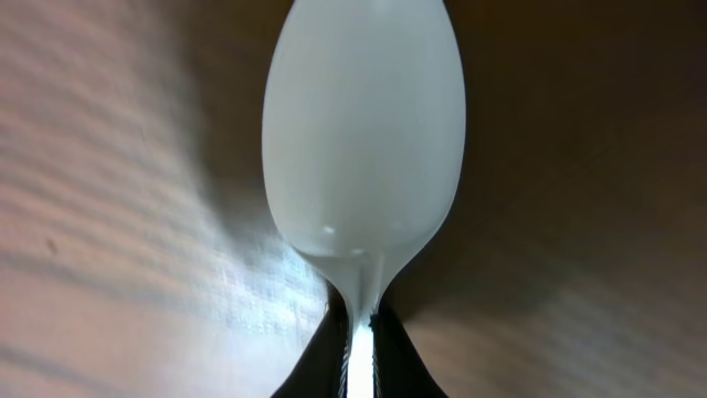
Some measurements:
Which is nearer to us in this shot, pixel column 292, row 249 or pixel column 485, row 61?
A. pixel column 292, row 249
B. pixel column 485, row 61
B
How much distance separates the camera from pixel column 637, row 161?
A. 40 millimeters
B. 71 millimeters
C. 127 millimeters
B
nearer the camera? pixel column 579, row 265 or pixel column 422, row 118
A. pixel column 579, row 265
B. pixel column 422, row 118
B
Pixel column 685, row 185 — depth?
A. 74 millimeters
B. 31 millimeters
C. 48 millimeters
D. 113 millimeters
A
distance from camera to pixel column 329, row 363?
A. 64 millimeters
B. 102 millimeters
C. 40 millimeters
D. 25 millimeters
A
